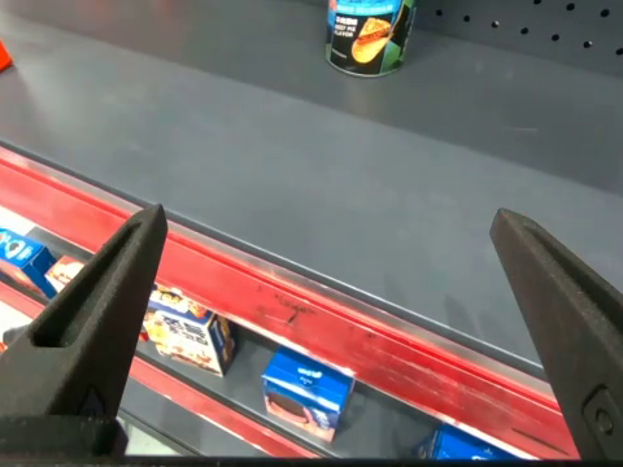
How much more distant than the spot at (500, 347) is the spot at (177, 197)?
Answer:
Approximately 4.3 cm.
At what distance from the camera does the spot at (609, 301) appear?
Answer:
Somewhere near 8.7 cm.
Distance between the spot at (500, 347) and the spot at (453, 395) please
Answer:
Estimated: 4.0 cm.
I'd like the distance from the camera to the spot at (65, 363).
Answer:
It's 7.1 cm away.
How far is the spot at (373, 75) from me, looking through this camera?
Answer:
Roughly 37.2 cm.
Which one is more in the foreground, the spot at (439, 110) or the spot at (453, 395)?
Answer:
It looks like the spot at (453, 395) is nearer.
From the spot at (373, 75), how far is the spot at (177, 197)?
Answer:
roughly 20.6 cm
